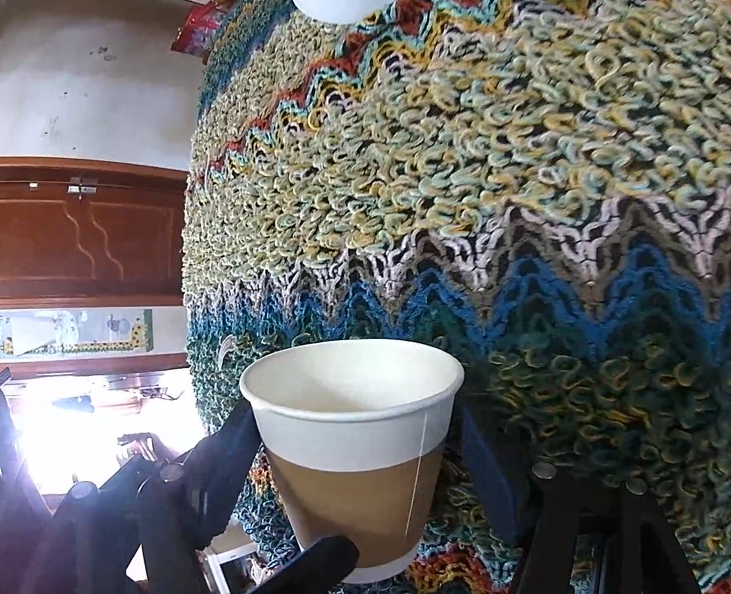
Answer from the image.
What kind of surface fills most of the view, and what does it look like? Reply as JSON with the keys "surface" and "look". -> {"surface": "knitted or woven textile", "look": "multicoloured with zigzag bands and a looped texture"}
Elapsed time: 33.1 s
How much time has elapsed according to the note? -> 33.1 seconds
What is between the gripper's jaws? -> A white cup with a brown band is between the gripper's jaws.
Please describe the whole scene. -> A white and brown cup is between the dark jaws of a gripper, in front of a colourful textile with zigzag bands. Part of another white object shows at the top edge. On the left are a pale wall, reddish-brown wooden panels and a very bright area, and the room appears turned on its side.
Please identify which of the cup at <354, 447> and the point at <395, 220> is nearest the camera. Answer in JSON. -> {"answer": "cup at <354, 447>"}
